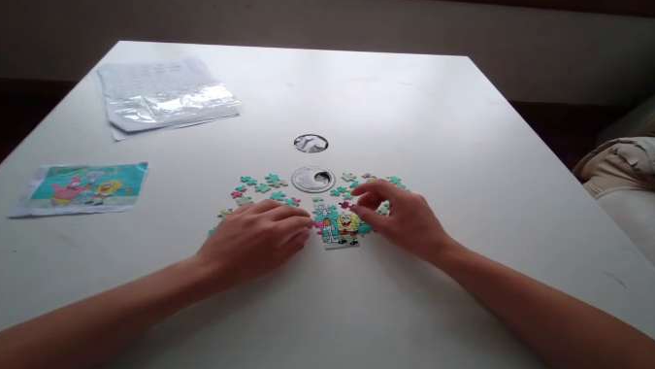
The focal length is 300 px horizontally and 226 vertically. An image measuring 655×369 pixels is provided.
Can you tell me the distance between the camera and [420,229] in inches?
13.26

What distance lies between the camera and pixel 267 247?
327 millimetres

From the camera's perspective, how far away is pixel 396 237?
0.346 meters

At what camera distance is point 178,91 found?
596 mm

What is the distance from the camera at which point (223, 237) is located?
1.053ft

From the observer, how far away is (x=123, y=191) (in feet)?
1.441

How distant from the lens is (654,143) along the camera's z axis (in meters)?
1.071

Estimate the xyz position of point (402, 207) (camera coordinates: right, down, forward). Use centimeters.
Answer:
(8.6, 3.5, 34.9)

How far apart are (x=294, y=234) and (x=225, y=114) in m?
0.367

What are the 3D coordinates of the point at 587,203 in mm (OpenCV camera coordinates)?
(427, 40, 498)

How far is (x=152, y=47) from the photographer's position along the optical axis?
0.723 m

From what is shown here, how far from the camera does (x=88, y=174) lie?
45.6cm

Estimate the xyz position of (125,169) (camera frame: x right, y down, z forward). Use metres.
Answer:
(-0.315, -0.032, 0.470)
